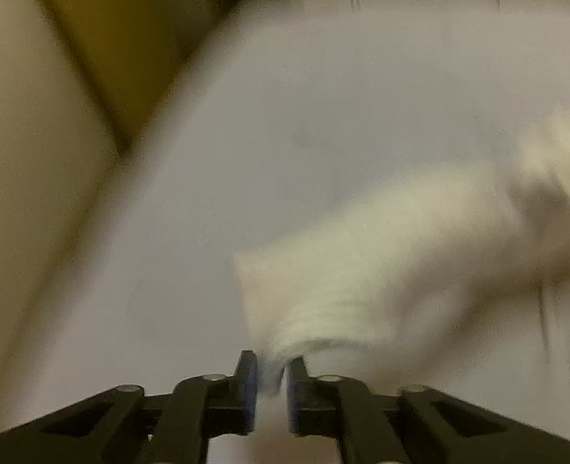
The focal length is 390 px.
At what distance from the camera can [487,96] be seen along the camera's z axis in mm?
495

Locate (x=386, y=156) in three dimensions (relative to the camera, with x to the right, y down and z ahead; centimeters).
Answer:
(12.1, -9.2, 44.8)

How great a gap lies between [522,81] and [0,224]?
1490 mm

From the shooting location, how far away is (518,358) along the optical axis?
0.261 m

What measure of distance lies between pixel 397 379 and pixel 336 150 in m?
0.292

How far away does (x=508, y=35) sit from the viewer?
627 millimetres

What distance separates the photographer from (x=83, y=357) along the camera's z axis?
0.351 meters

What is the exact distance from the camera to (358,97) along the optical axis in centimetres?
54.2

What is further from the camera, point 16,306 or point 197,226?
point 16,306

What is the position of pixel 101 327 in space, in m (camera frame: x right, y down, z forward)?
(-0.198, 0.100, 0.372)

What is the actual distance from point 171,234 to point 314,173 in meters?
0.182

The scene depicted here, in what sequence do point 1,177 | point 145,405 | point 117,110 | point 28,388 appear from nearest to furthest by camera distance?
1. point 145,405
2. point 28,388
3. point 1,177
4. point 117,110

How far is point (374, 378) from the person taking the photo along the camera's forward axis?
281 mm

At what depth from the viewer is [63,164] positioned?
4.479ft

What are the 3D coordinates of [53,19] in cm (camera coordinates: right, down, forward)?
(-97.0, -92.3, 123.5)

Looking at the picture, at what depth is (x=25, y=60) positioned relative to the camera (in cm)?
114.1

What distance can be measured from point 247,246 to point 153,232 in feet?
0.429

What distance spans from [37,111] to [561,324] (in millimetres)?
1630

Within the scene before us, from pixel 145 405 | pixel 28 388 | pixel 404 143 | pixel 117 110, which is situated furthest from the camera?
pixel 117 110

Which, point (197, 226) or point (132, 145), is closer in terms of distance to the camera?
point (197, 226)

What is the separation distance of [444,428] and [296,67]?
0.675m

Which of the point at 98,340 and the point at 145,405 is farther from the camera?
the point at 98,340

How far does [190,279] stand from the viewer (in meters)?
0.387
